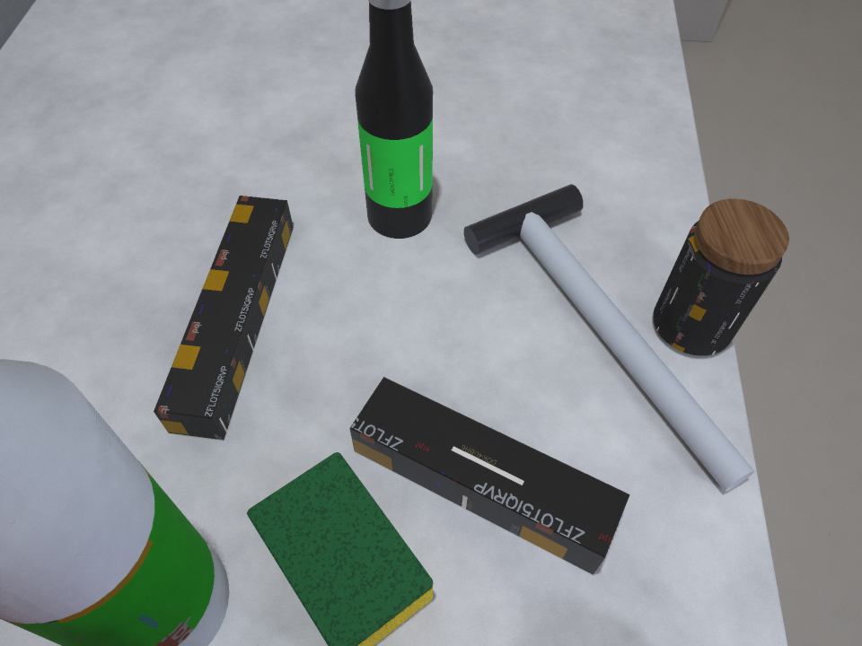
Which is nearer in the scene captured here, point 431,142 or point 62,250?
point 431,142

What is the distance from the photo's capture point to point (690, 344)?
1.820ft

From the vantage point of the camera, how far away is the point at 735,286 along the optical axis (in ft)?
1.608

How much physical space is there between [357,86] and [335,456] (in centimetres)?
27.5

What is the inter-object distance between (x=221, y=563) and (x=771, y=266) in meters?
0.421

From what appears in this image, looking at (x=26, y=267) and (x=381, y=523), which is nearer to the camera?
(x=381, y=523)

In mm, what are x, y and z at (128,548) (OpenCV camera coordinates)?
(-134, 101, 315)

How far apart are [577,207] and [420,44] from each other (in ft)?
0.999

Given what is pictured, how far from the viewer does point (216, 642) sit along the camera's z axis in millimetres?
449

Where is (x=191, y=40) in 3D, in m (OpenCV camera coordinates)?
(-0.273, -0.322, 0.807)

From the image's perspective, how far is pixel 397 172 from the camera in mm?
574

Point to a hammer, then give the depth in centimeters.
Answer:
[611,325], 56.0 centimeters

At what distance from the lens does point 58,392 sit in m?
0.275

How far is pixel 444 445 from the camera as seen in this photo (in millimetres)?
483

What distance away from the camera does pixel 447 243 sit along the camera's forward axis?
637mm

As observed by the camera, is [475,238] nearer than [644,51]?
Yes

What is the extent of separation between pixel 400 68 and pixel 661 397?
30.7cm

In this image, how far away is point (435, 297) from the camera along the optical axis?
1.980 ft
